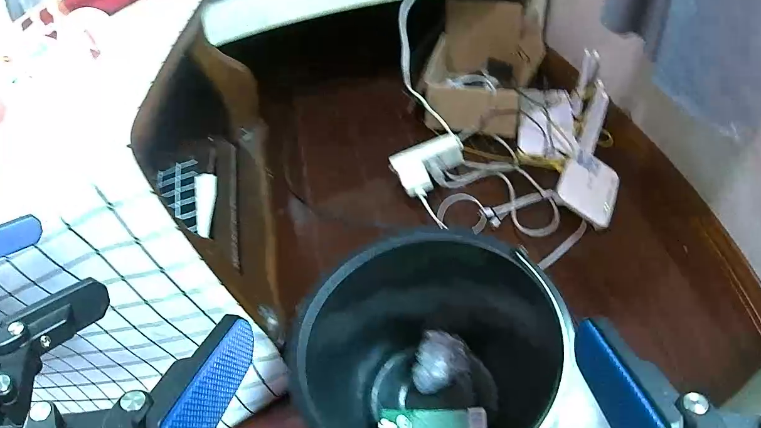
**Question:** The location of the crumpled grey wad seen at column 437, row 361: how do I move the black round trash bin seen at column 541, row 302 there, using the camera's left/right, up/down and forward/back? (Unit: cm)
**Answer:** Left by 8.4cm; down by 11.6cm; forward by 14.6cm

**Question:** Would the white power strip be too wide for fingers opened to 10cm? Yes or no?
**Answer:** No

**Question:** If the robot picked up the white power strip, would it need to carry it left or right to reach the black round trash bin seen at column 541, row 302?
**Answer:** Right

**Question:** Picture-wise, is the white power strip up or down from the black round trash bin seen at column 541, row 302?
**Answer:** Up

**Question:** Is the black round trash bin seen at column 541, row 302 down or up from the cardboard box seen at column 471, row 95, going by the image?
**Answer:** Down

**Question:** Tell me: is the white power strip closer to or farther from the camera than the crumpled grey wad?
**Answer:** Farther

